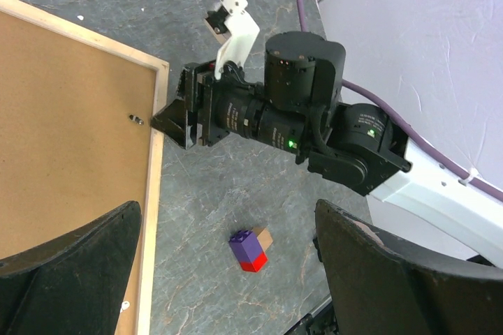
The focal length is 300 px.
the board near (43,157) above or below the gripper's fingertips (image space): above
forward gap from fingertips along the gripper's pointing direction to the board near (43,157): 14.0 cm
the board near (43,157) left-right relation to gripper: left
